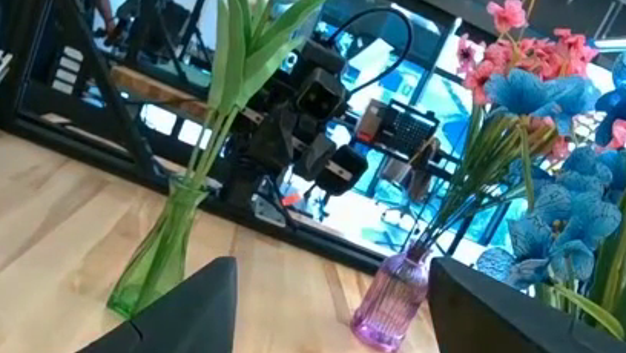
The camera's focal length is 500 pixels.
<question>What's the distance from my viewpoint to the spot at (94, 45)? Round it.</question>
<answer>74 centimeters</answer>
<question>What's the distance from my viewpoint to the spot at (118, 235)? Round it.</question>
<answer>55 centimeters</answer>
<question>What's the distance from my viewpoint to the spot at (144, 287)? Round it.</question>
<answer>43 centimeters</answer>
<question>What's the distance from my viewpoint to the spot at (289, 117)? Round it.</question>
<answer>60 centimeters</answer>
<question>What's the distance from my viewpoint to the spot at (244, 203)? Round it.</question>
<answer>78 centimeters</answer>
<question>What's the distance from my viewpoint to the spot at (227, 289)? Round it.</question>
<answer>9 centimeters</answer>
